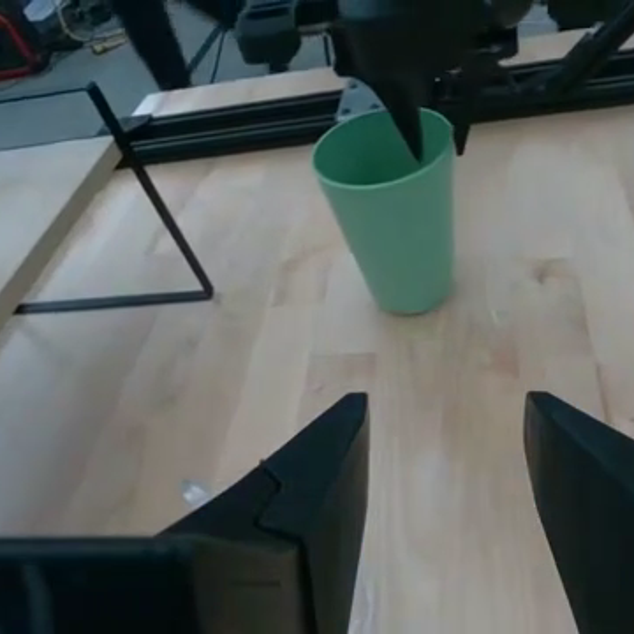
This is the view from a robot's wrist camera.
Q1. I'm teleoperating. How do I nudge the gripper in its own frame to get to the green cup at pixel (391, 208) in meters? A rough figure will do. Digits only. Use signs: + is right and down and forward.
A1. (-0.01, -0.01, +0.23)

